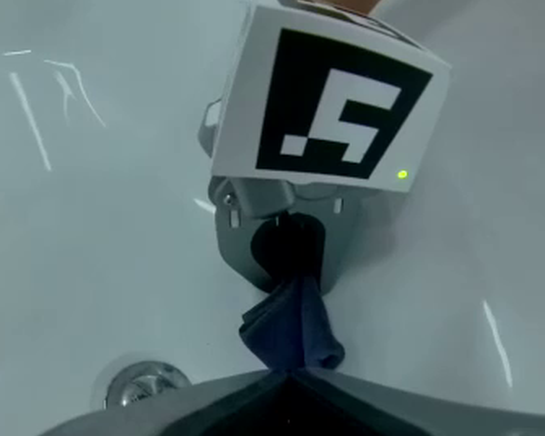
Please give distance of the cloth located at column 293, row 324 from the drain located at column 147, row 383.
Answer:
4.9 in
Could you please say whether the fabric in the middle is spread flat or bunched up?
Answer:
Bunched up
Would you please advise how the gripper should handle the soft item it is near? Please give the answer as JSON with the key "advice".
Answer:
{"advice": "Pinch a fold of it firmly and lift slowly so it doesn't slip out."}
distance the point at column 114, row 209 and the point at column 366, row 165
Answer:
8.2 in
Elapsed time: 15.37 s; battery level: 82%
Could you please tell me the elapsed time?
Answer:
15.37 s
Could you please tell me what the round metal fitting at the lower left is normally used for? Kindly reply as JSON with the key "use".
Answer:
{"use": "letting water drain out of the basin"}
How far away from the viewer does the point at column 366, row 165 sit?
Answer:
3.9 in
